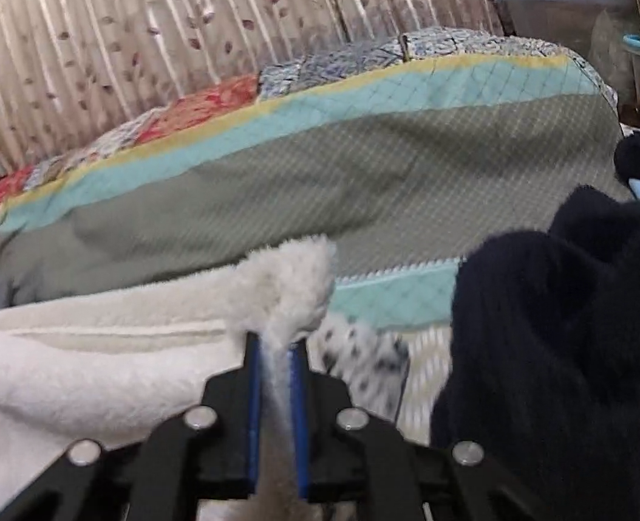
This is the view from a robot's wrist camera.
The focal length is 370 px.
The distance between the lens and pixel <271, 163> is 50 cm.
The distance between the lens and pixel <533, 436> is 13 cm.
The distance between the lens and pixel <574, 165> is 39 cm.
